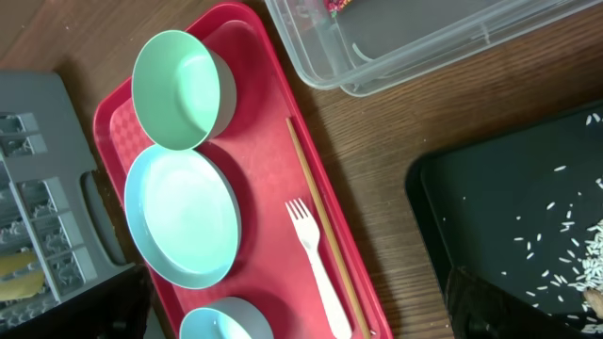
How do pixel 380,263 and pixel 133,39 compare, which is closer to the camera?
Pixel 380,263, it seems.
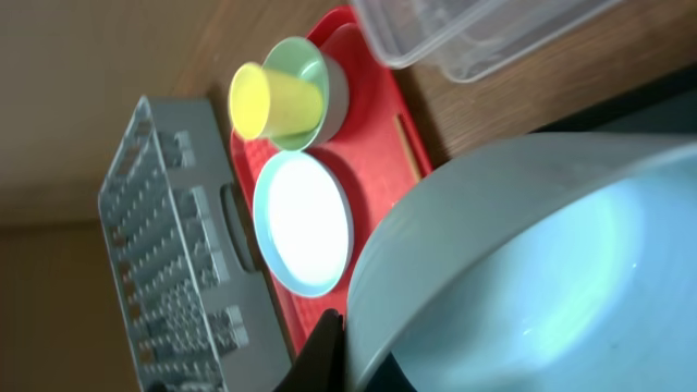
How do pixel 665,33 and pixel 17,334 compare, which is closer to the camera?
Pixel 665,33, it seems.
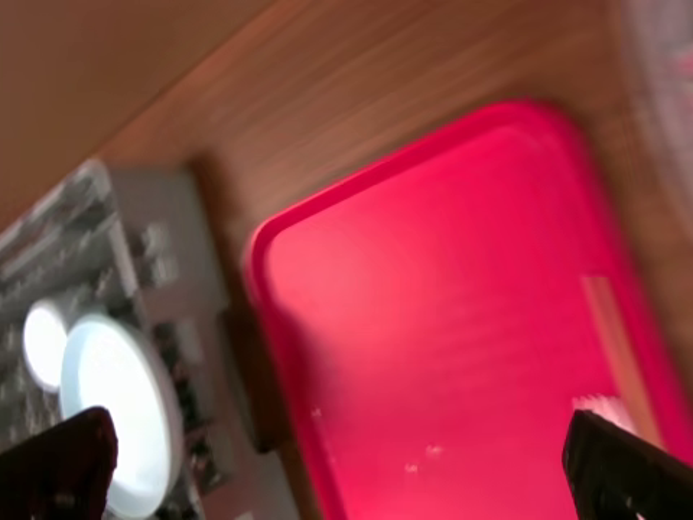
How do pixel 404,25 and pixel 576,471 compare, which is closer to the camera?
Pixel 576,471, it seems.
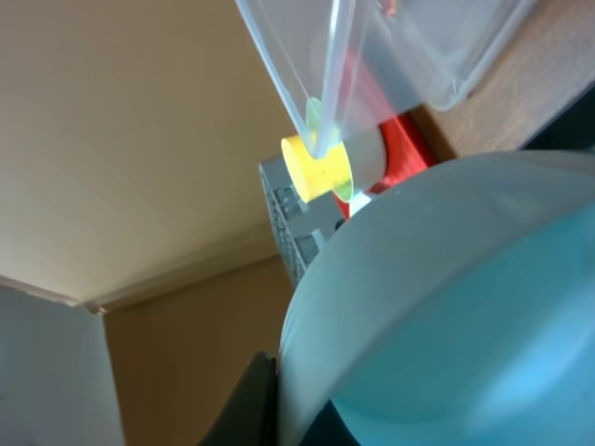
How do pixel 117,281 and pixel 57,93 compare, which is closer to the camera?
Pixel 57,93, it seems.
